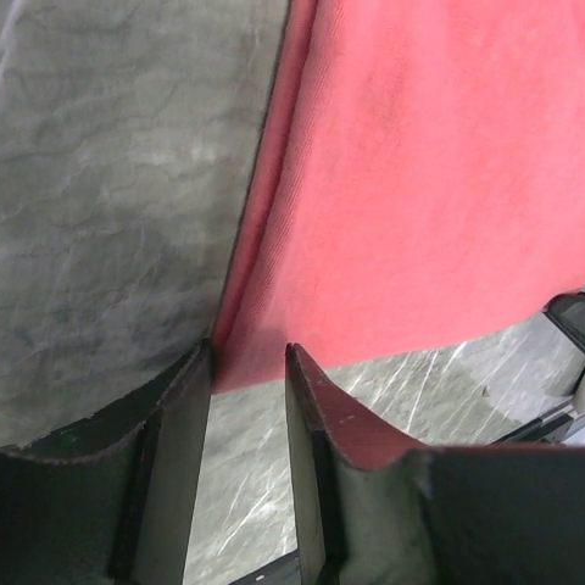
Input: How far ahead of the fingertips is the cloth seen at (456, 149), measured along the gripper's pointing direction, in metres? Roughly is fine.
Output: About 0.06 metres.
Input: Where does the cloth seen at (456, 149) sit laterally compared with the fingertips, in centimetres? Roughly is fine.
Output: 7 centimetres to the right.
